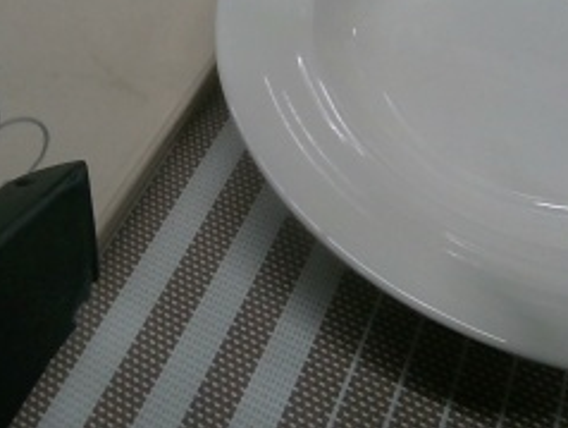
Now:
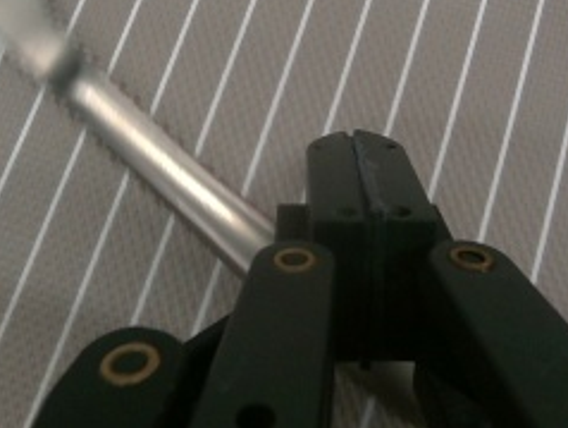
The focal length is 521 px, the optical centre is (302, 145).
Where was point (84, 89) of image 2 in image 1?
out of view
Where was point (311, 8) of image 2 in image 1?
out of view
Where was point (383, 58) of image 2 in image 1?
out of view
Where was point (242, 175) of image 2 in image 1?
out of view
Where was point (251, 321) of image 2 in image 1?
on the gripper
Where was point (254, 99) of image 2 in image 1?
out of view
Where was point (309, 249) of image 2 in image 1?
on the gripper
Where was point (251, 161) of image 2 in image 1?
out of view
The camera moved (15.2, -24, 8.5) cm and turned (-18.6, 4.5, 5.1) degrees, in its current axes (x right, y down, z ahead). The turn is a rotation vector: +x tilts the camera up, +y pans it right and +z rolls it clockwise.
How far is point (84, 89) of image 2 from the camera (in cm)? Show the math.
Same point in image 1: out of view, so can't triangulate
Estimated depth ≈ 11.4 cm
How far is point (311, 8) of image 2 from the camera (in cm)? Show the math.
Same point in image 1: out of view, so can't triangulate
Estimated depth ≈ 12.0 cm
